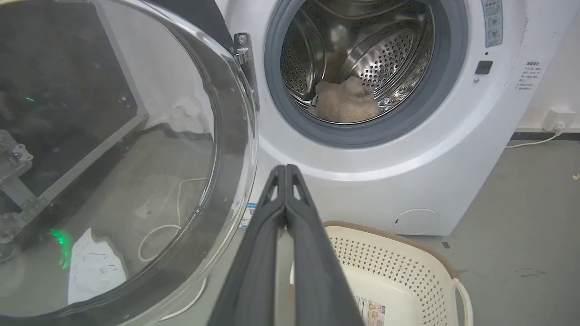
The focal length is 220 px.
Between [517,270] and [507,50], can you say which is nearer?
[507,50]

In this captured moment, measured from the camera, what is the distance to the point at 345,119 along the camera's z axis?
602 mm

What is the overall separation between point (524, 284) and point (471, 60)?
57.5cm

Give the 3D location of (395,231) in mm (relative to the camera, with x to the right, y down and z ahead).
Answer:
(298, 204, 612)

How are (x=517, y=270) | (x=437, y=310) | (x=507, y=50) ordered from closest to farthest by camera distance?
(x=507, y=50), (x=437, y=310), (x=517, y=270)

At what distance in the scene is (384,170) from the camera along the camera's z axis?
49.8cm

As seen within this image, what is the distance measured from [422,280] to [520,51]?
47.1 cm

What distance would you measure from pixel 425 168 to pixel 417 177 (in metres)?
0.029

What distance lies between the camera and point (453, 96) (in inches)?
15.50

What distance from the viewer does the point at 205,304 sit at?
532 millimetres

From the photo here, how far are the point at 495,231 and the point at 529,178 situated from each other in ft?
1.142

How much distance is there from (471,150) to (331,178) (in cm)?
28.6

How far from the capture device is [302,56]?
28.84 inches

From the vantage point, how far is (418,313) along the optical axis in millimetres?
474

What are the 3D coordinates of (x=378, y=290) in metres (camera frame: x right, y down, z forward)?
(0.217, 0.320, 0.528)

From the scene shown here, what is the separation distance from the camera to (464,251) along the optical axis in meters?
0.595

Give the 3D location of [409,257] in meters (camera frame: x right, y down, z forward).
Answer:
(0.267, 0.219, 0.482)

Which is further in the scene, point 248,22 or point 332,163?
point 332,163

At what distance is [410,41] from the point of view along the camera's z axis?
62.4cm

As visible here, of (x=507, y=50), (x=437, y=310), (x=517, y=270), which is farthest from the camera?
(x=517, y=270)

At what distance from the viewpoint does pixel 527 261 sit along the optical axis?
0.551 m

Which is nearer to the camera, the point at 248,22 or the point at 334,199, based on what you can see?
the point at 248,22

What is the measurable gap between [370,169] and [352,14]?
0.460 m
